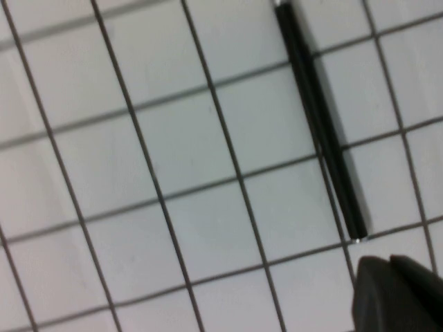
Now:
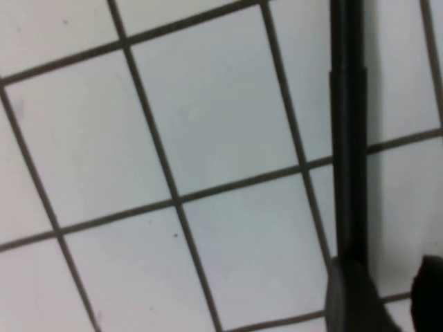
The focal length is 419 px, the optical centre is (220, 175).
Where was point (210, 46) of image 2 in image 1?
out of view
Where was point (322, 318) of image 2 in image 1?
on the gripper
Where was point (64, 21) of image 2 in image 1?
out of view
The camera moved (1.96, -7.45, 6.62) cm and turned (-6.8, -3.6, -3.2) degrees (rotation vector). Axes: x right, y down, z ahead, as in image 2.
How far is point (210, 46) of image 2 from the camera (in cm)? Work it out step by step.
Match in image 1: out of view, so can't triangulate
Depth ≈ 11.0 cm
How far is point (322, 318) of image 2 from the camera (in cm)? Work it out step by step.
Match in image 1: it moves with the camera, so can't triangulate
Depth ≈ 8.6 cm
